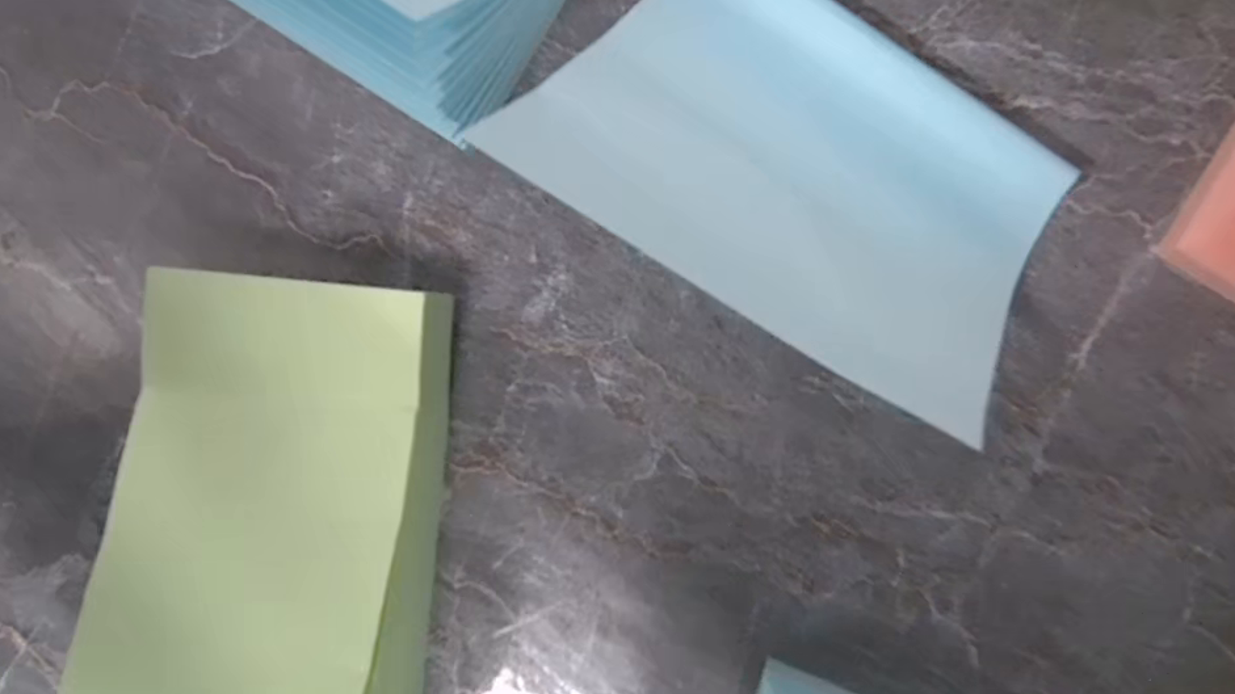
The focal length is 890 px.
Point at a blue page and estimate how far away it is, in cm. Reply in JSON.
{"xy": [747, 135], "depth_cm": 15.2}
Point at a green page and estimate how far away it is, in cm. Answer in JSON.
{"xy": [239, 682], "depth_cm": 14.6}
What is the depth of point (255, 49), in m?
0.17
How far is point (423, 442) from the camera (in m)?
0.15
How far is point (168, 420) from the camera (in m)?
0.16
